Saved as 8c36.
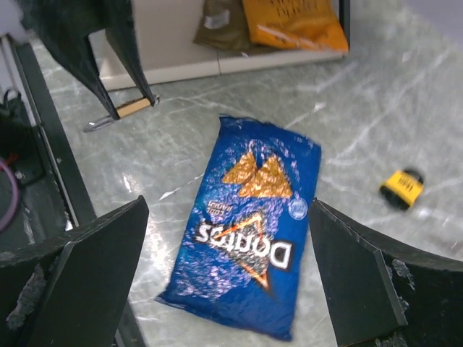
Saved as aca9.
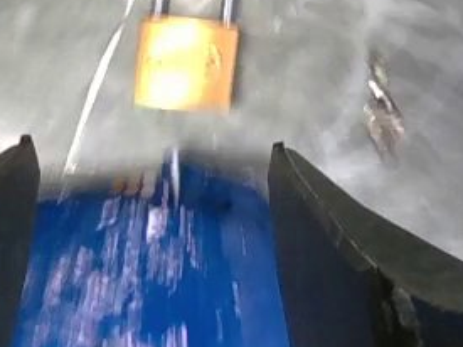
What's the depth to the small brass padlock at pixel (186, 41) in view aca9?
It's 0.239 m away.

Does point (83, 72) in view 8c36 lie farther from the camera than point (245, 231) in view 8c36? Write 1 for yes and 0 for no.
0

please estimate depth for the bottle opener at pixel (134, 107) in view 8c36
Roughly 0.258 m.

